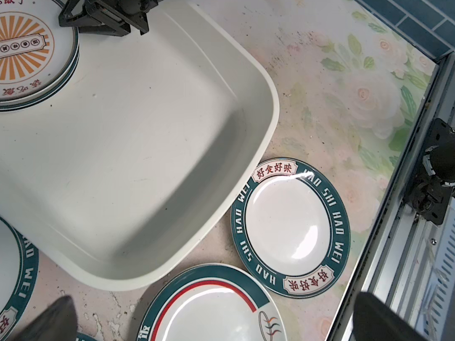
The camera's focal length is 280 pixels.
**Aligning with the thin-ringed plate @ (1, 50). Lateral correction? Vertical correction?**
Left 11.3 inches, up 0.8 inches.

**Tell me the gap between the fingertips and the thin-rimmed plate @ (211, 326).**
11.8 inches.

**What distance is the glossy round ringed plate @ (289, 216) from the robot's fingertips?**
13.9 inches.

**How much does the wrist need to advance for the fingertips to be even with the thin-ringed plate @ (1, 50)?**
13.5 inches.

